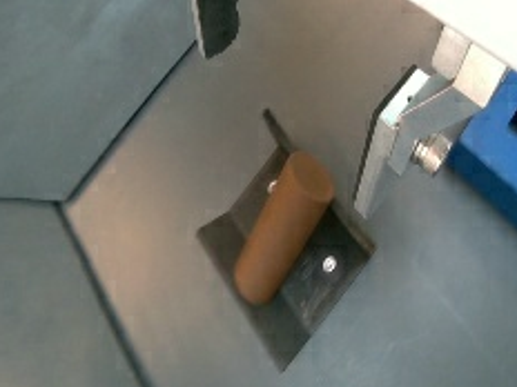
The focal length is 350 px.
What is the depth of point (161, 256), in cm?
36.3
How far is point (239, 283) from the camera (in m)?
0.296
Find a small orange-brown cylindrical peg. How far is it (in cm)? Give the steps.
Location: (290, 214)
Edges: (258, 218), (306, 242)
Apparent span = sqrt((306 - 258)^2 + (242 - 218)^2) = 54 px
True span: about 4.0 cm
Distance = focal length * true span / apparent span = 350 * 4.0 / 54 = 25.9 cm
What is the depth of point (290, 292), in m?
0.322
